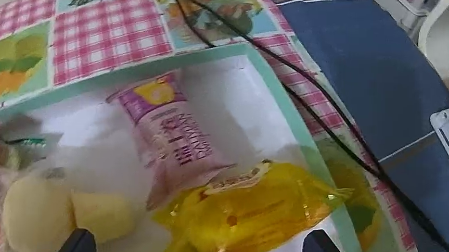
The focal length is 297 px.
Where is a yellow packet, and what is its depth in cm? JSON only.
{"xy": [249, 215], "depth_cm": 15.2}
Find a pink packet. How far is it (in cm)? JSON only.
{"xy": [177, 138], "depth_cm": 18.5}
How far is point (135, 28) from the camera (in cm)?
28.9
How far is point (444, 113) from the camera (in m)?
0.228
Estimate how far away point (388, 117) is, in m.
0.242
